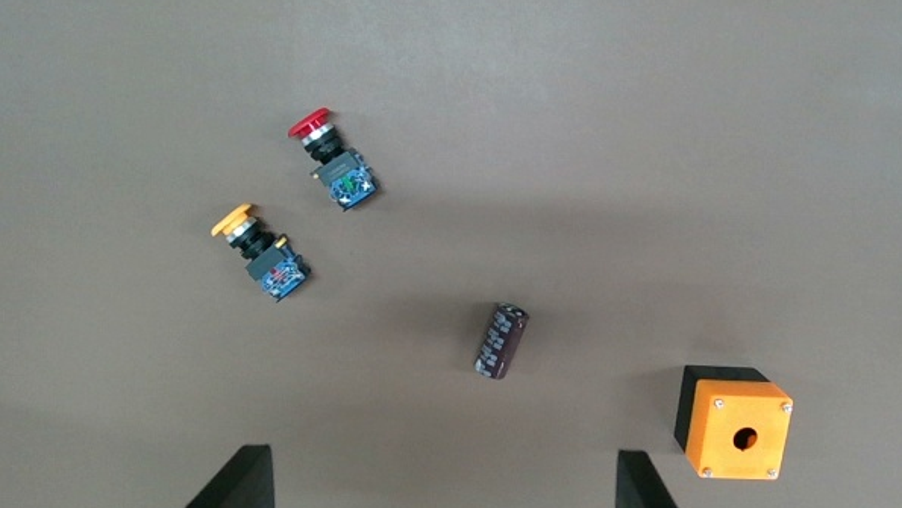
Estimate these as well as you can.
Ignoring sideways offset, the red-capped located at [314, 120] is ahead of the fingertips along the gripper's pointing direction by 31 cm.
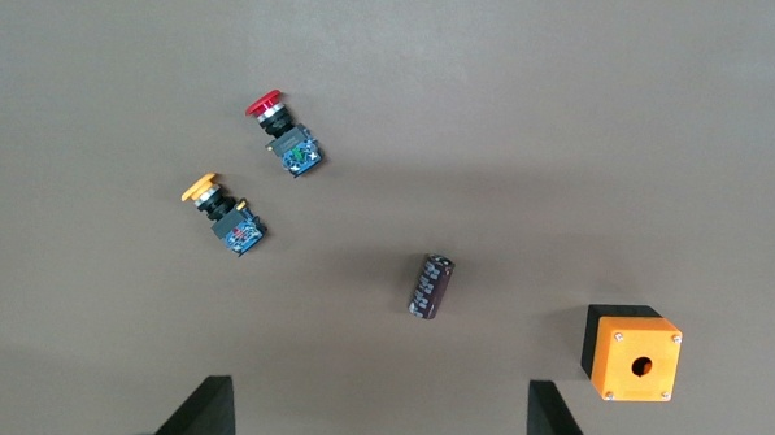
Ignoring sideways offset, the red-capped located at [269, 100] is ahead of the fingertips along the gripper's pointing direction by 31 cm.
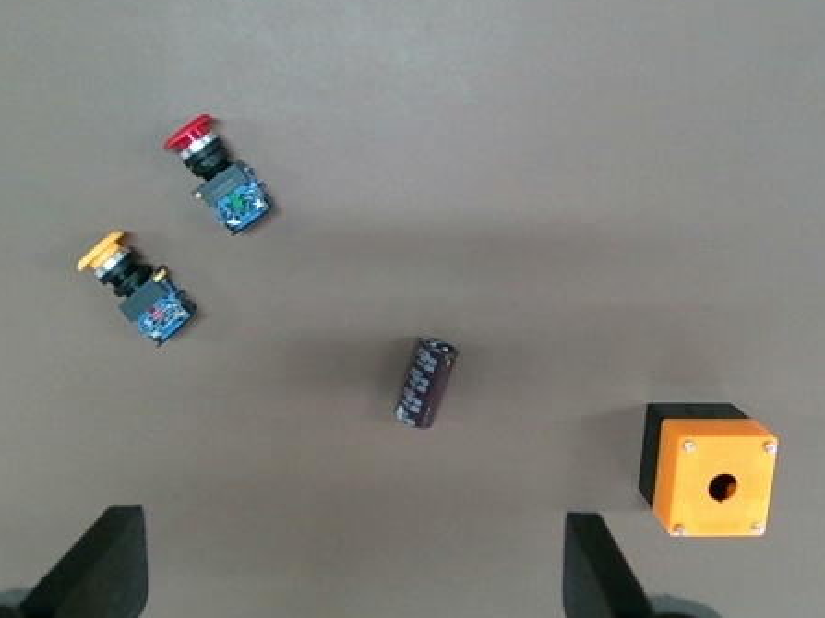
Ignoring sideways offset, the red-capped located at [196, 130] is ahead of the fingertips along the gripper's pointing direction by 33 cm.
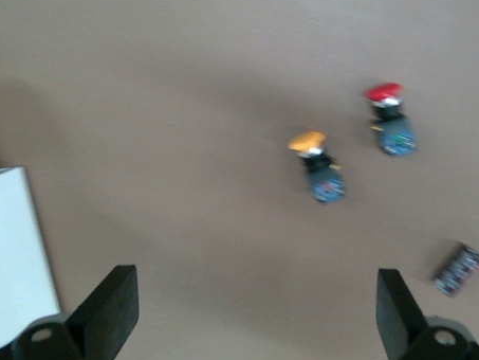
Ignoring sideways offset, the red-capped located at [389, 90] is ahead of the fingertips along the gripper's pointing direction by 29 cm.
